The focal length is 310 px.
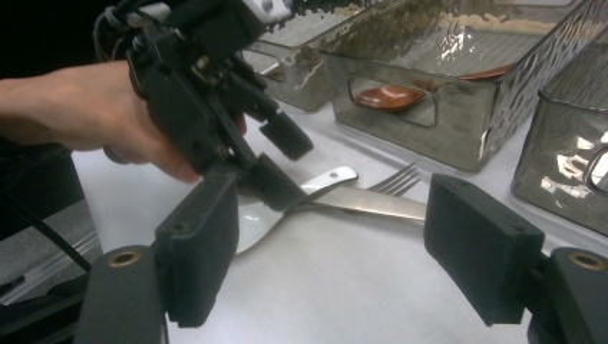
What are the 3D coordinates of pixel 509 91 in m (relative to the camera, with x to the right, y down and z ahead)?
(0.136, -0.053, 0.203)

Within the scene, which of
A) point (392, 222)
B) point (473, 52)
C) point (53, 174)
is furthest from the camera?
point (53, 174)

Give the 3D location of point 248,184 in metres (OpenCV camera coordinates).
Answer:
(-0.034, 0.007, 0.195)

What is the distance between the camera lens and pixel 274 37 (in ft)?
1.48

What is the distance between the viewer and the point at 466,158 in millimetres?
227

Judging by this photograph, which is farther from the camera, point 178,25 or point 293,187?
point 293,187

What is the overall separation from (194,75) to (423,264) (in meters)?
0.18

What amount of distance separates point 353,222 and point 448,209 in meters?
0.14

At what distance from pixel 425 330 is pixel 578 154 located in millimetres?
122

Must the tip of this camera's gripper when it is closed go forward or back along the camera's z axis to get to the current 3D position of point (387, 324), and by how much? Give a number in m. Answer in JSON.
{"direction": "forward", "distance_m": 0.059}

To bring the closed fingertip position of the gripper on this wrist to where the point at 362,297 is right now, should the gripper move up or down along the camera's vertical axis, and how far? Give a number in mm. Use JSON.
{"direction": "down", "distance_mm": 68}

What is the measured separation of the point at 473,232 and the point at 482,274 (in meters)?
0.01

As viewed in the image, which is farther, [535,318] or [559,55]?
[559,55]

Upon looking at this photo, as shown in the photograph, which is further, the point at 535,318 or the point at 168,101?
the point at 168,101

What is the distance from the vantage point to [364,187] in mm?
251

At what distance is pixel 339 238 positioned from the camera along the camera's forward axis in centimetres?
22.0

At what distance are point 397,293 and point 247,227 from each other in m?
0.12

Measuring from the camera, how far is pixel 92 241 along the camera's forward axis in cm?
122.0

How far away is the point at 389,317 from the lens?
0.571 ft

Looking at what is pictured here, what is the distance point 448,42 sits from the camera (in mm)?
400

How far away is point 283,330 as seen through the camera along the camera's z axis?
182mm

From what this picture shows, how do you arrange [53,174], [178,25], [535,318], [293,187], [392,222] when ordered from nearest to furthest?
[535,318]
[178,25]
[293,187]
[392,222]
[53,174]

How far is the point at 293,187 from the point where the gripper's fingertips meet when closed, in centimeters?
8.7

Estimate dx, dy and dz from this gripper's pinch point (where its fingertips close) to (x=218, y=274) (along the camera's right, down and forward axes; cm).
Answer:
(-3.1, 2.0, -3.2)

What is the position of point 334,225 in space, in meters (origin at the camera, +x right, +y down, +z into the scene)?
(0.023, 0.039, 0.229)

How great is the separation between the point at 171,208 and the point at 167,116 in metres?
0.14

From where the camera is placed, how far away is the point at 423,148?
25.2 centimetres
